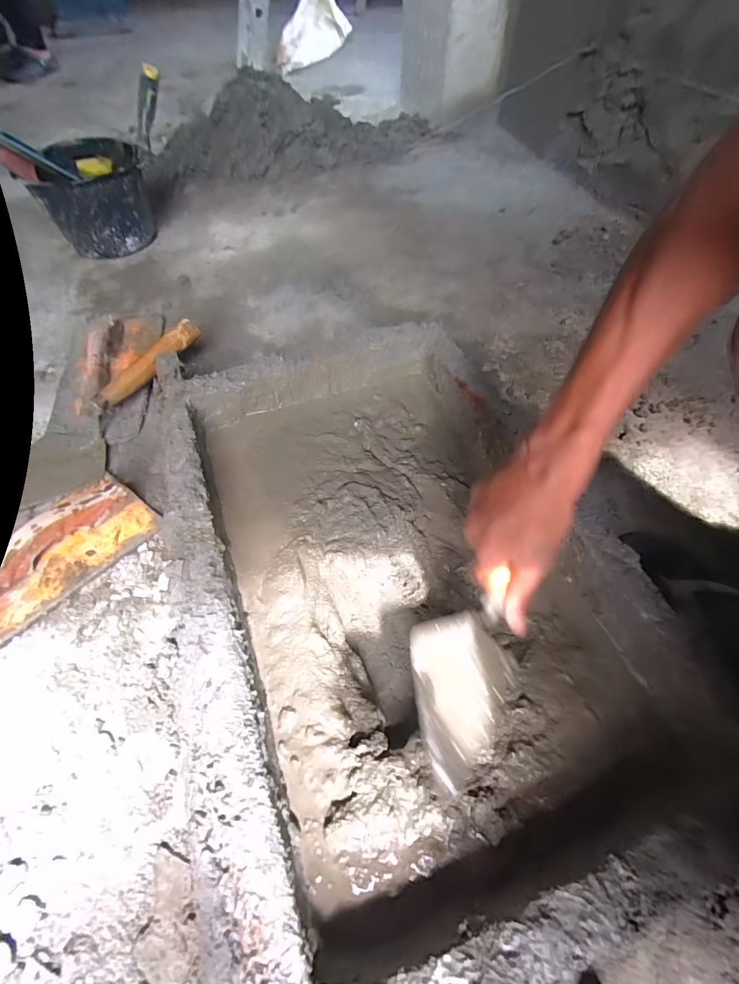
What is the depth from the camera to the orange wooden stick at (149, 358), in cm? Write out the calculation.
Opposite edges: (100, 406), (194, 325)
True size across the view ≈ 19.9 cm
Size in the image = sqrt((194 - 100)^2 + (406 - 325)^2) = 124 px
Focal length ≈ 430 px
Depth = focal length * true size / size in the image = 430 * 19.9 / 124 = 69.0 cm
